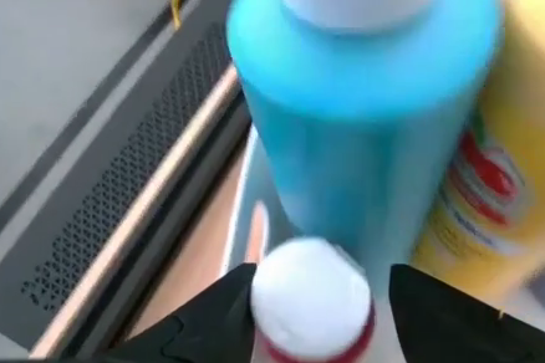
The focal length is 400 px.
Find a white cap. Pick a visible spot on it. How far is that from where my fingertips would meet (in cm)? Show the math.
Where the fingertips would meet: pixel (326, 285), depth ≈ 11.0 cm
White cap: pixel (309, 291), depth ≈ 9.3 cm
Ahead = object depth - fingertip depth = 9.3 - 11.0 = -1.7 cm
Right of the fingertips ≈ -0.6 cm
Down from the fingertips ≈ -0.1 cm
Straight-line distance = √(ahead² + right² + down²) = √((-1.7)² + (-0.6)² + (-0.1)²) = 1.8 cm
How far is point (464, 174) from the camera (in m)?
0.094
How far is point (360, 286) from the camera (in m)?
0.094
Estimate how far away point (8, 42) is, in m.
1.536
